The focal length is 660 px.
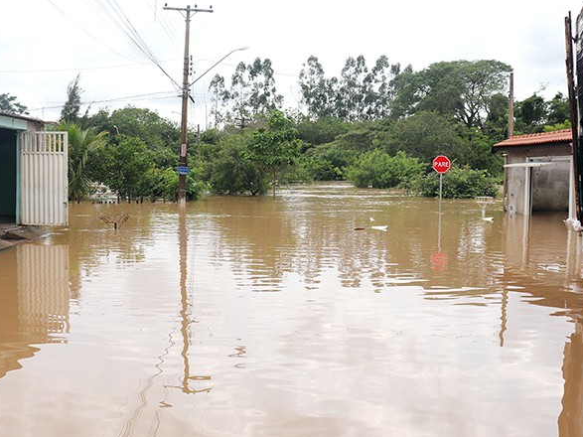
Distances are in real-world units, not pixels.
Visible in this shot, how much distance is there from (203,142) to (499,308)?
46940mm

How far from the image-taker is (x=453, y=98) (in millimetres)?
60649

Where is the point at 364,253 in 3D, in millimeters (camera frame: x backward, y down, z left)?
(-13879, 737, -1517)

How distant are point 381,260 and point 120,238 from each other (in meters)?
6.76

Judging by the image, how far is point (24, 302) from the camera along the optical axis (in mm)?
8734

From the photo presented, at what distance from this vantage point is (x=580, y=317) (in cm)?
818

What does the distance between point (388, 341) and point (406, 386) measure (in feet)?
4.79

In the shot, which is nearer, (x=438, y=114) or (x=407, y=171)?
(x=407, y=171)

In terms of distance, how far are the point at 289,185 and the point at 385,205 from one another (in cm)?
2345

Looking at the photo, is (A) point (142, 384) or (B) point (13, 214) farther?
(B) point (13, 214)

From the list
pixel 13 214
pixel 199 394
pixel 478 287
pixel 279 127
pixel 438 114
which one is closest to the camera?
pixel 199 394

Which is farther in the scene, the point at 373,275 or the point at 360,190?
the point at 360,190

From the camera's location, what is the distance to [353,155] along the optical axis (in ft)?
213

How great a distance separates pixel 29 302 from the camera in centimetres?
874

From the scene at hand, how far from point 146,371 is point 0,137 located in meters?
14.3

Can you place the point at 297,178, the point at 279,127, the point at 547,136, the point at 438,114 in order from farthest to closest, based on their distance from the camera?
the point at 438,114 > the point at 297,178 > the point at 279,127 > the point at 547,136

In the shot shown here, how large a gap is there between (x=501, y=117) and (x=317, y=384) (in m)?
57.0

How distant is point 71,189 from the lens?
2910cm

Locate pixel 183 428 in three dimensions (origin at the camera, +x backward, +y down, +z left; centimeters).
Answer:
(-460, 146, 75)

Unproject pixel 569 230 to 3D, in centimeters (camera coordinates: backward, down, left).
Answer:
(-1909, 36, -797)

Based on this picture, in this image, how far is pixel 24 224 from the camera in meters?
16.6

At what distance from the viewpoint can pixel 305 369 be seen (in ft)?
19.5

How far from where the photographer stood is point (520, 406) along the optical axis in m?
5.10
